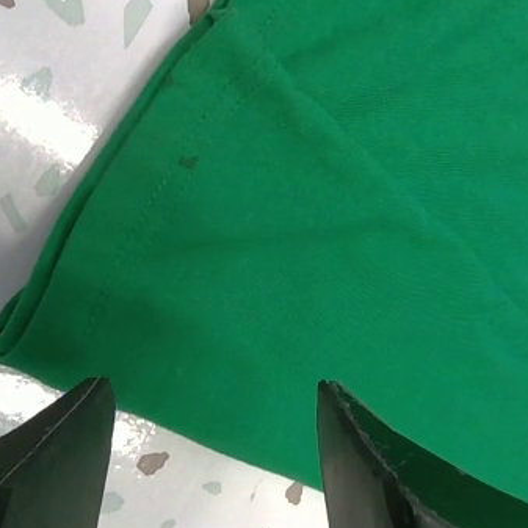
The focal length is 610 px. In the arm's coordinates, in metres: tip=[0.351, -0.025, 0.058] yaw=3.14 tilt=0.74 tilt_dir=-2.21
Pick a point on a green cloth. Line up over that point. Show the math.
Green cloth: pixel (426, 176)
Going straight down, the gripper lands at: (144, 334)
Gap right in the image ≈ 0.114 m
Gap up in the image ≈ 0.044 m
Image right, in the arm's axes = (cos(yaw), sin(yaw)) = (cos(3.14), sin(3.14)) = (-1.000, 0.002)
Image up, in the arm's axes = (-sin(yaw), cos(yaw)) = (-0.002, -1.000)
Move = gap right × image right + gap up × image up = 0.114 × (-1.000, 0.002) + 0.044 × (-0.002, -1.000) = (-0.114, -0.044) m
New position = tip + move = (0.351, -0.025) + (-0.114, -0.044) = (0.237, -0.069) m
Length of the move = √((-0.114)² + (-0.044)²) = 0.122 m
Lined up already (within 0.02 m)? 0.122 ≥ 0.02, so no
